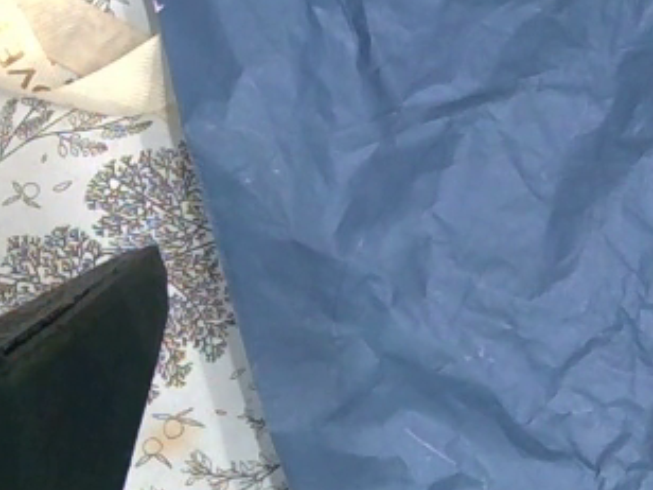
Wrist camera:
Say how far the spot at pixel (115, 113) is from the spot at pixel (397, 474). In millimetres, please. Number only. 161
please estimate depth for the spot at pixel (293, 98)
In millimetres, please. Number only. 325
From the camera, how far is the spot at pixel (115, 113), in millimetres? Number only. 333
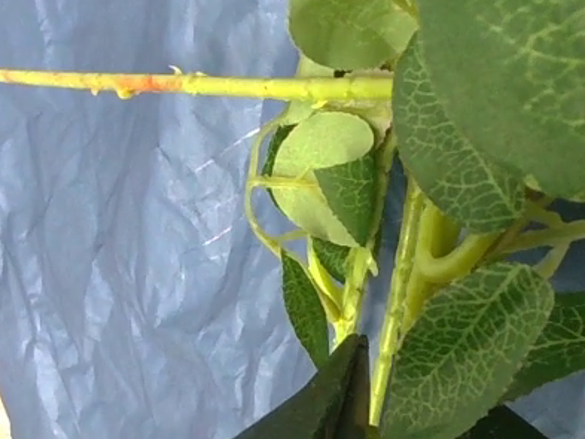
Say how far the spot at pixel (154, 421) is from the spot at pixel (69, 340). In millimetres, please. Number only. 66
please estimate depth for the spot at pixel (73, 347)
In millimetres, please. Number only. 323
From the camera, how far is the spot at pixel (261, 106), in millimetres? Number only. 207
